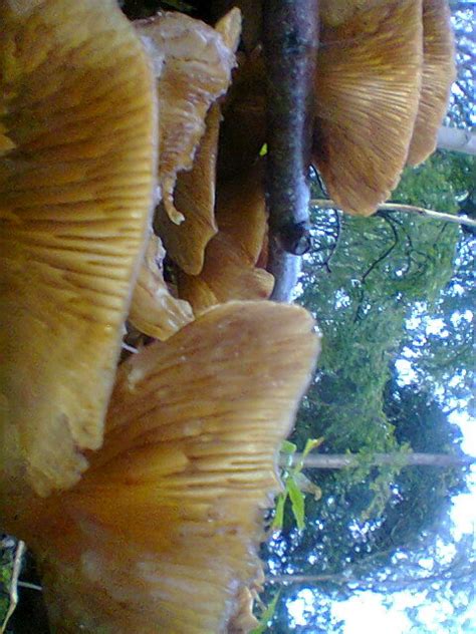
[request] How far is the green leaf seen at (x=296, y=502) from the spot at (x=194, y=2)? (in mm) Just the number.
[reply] 261
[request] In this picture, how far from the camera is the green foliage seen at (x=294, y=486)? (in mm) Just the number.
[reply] 494
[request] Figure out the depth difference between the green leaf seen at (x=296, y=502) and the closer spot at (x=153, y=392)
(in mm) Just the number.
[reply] 225
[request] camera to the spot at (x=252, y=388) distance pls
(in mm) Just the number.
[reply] 276
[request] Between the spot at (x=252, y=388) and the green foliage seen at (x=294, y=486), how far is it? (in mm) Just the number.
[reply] 228
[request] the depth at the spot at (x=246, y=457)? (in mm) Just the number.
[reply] 276
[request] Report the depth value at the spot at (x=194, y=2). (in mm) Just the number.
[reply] 321
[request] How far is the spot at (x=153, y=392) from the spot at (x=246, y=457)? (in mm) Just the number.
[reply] 30
